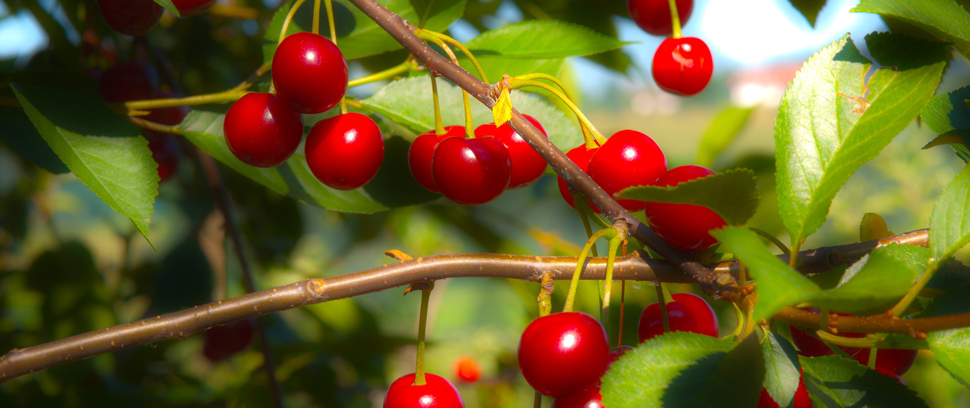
Of the two, the shaded leaf at (707, 194) and the cherry stem at (422, 336), the farther is the cherry stem.
The estimated depth of the cherry cluster at (646, 170) from the camera is 18.5cm.
The camera is separated from the red cherry at (564, 353) by 16.1cm.
Side to side, the width of the red cherry at (564, 353) is about 2.0cm.
A string stretched from the red cherry at (564, 353) to the cherry cluster at (646, 170) would measure 5.3cm.
